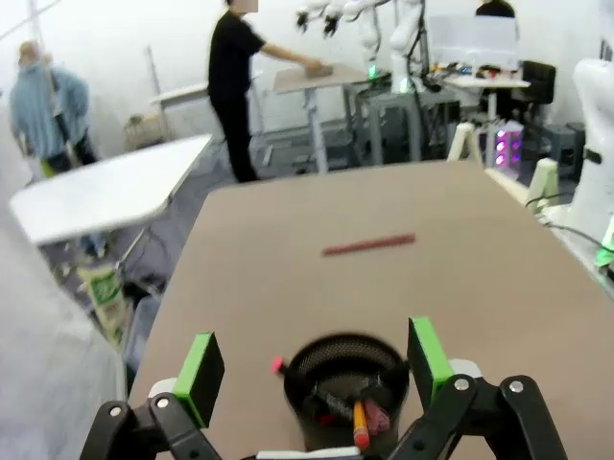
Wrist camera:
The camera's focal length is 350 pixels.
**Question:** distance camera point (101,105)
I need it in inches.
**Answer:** 142.1 inches

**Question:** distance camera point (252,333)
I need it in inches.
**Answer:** 15.3 inches

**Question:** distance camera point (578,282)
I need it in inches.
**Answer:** 14.5 inches

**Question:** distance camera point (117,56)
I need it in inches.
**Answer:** 130.0 inches

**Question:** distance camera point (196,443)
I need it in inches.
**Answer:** 3.4 inches

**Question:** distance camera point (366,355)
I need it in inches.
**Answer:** 9.7 inches

